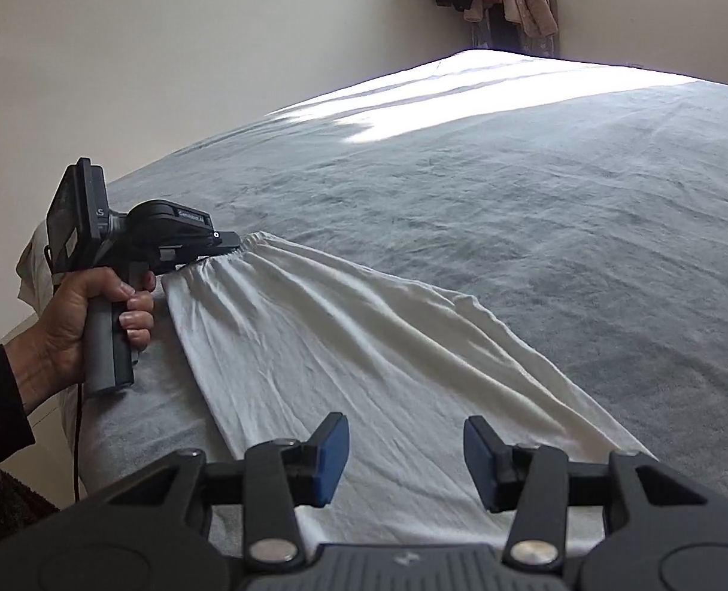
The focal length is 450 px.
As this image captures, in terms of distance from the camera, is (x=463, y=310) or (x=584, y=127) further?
(x=584, y=127)

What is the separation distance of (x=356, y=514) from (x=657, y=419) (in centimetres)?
16.8

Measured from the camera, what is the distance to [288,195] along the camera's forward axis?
0.589 meters

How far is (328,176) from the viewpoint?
2.053 feet

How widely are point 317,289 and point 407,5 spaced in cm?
242.8

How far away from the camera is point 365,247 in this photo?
1.382 feet

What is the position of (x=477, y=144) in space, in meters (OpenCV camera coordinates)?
(0.167, -0.229, 0.630)

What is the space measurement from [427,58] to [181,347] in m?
2.513

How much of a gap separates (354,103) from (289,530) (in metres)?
1.171

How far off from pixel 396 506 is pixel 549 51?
2.766 m

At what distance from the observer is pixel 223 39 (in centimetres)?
161.8

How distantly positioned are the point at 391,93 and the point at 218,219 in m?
0.778

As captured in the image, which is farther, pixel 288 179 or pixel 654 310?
pixel 288 179

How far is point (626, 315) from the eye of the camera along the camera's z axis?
0.887 ft

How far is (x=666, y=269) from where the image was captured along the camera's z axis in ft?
0.994

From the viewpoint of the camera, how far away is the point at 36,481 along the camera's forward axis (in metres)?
0.957

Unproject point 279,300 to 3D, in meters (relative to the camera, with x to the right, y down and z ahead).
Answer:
(-0.069, 0.004, 0.362)

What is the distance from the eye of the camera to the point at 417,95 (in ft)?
3.502

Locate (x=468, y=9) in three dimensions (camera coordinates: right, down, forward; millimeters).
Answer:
(560, -1662, 2141)

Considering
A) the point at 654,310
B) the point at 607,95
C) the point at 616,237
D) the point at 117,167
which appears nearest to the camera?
the point at 654,310

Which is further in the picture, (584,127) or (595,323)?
(584,127)

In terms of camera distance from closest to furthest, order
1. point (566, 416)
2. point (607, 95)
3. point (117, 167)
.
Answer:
point (566, 416) < point (607, 95) < point (117, 167)

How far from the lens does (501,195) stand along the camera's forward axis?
1.531 feet
